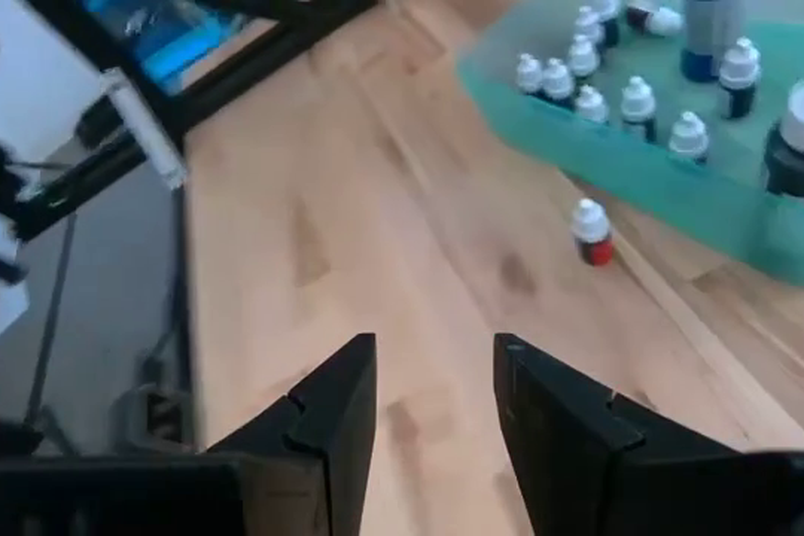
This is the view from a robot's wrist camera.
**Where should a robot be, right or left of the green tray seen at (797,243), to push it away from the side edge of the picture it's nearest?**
Right.

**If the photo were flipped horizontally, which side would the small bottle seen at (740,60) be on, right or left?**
Left.

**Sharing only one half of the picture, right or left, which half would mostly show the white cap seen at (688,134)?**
Right.

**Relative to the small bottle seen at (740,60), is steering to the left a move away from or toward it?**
Away from.

